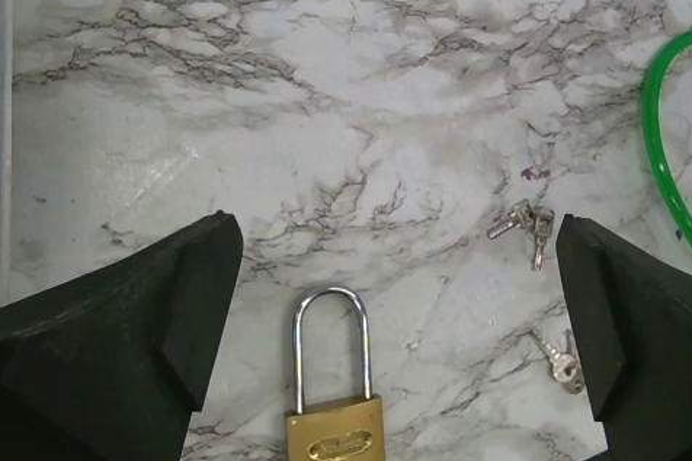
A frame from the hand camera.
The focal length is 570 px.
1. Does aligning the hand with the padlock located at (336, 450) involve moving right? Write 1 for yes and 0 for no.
0
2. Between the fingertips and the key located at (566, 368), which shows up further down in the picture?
the key located at (566, 368)
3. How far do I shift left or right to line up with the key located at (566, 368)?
right 10.8 cm
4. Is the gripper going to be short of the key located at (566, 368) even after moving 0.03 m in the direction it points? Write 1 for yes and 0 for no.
1
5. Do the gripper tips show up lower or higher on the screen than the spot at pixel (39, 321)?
higher
